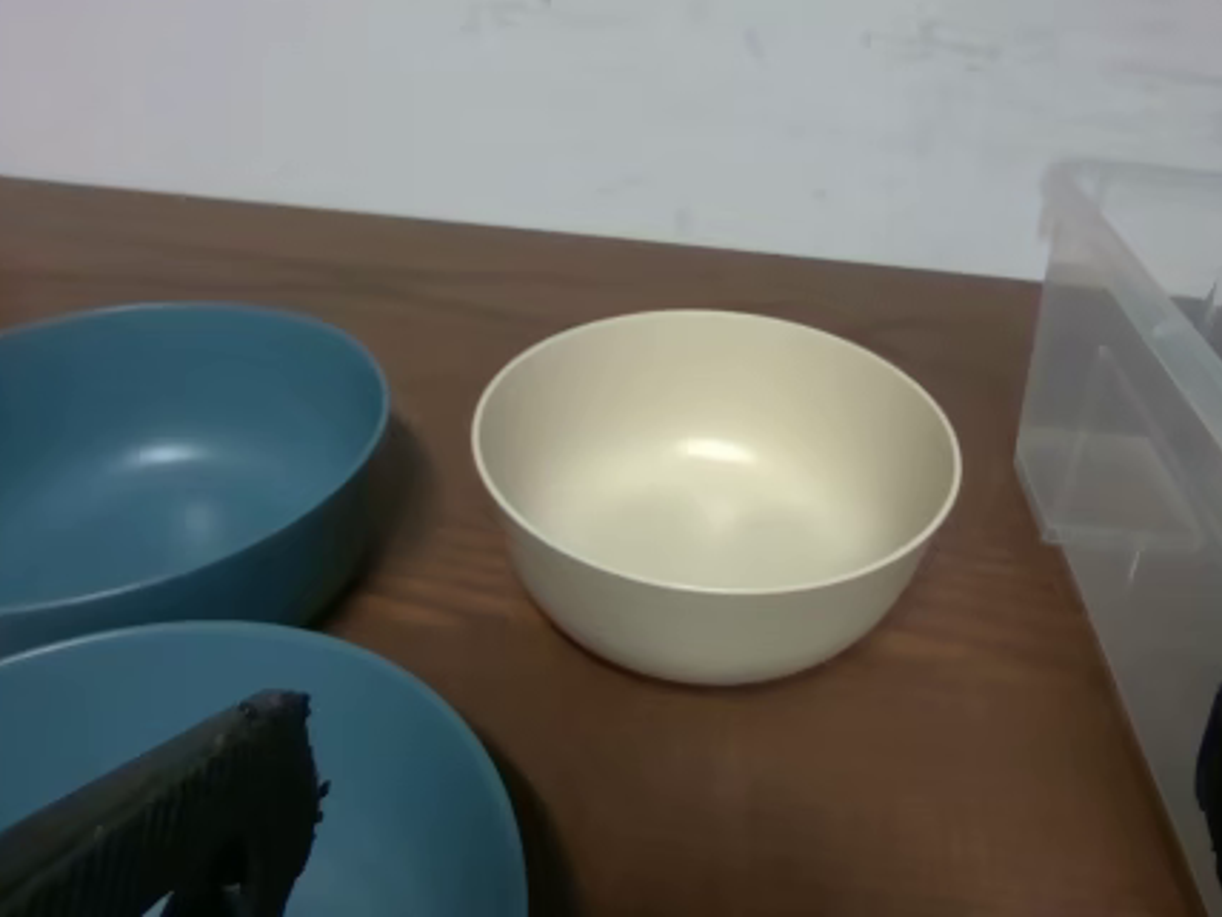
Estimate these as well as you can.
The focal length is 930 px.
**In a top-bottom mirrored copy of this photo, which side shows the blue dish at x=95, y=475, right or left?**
left

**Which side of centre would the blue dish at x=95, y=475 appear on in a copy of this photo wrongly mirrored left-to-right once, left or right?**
right

